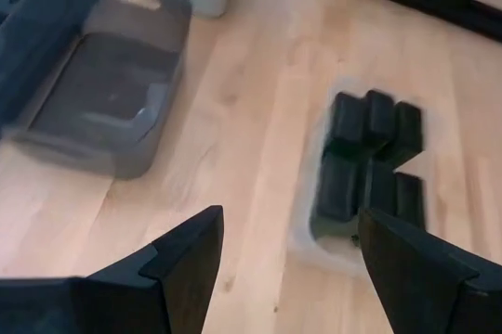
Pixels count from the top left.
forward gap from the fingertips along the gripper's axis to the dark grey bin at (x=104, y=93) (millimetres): 246
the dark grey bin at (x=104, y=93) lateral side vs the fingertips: left
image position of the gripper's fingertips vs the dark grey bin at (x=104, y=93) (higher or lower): lower
